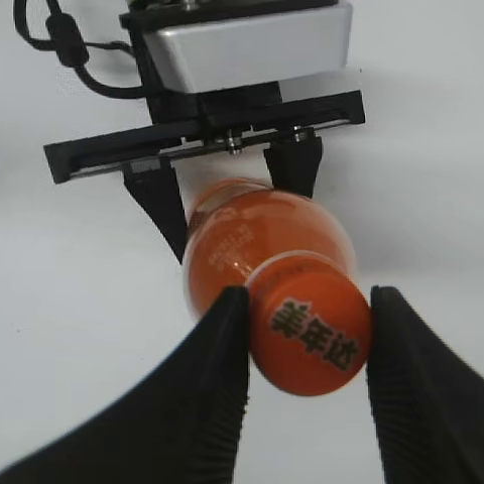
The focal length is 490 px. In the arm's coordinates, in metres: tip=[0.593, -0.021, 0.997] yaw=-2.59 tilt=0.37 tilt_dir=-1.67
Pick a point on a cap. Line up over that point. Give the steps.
Cap: pixel (309, 333)
Going straight down, the gripper lands at: (311, 327)
Offset right in the picture ≈ -0.004 m
Offset up in the picture ≈ 0.003 m
Picture right, in the arm's axes = (cos(yaw), sin(yaw)) = (cos(-2.59), sin(-2.59)) = (-0.852, -0.524)
Picture up, in the arm's axes = (-sin(yaw), cos(yaw)) = (0.524, -0.852)
Move = offset right * picture right + offset up * picture up = -0.004 * (-0.852, -0.524) + 0.003 * (0.524, -0.852) = (0.005, 0.000) m
New position = tip + move = (0.593, -0.021) + (0.005, 0.000) = (0.598, -0.021) m
Distance to move = sqrt(0.005^2 + 0.000^2) = 0.005 m
Lined up before moving (within 0.02 m)? 0.005 < 0.02, so yes
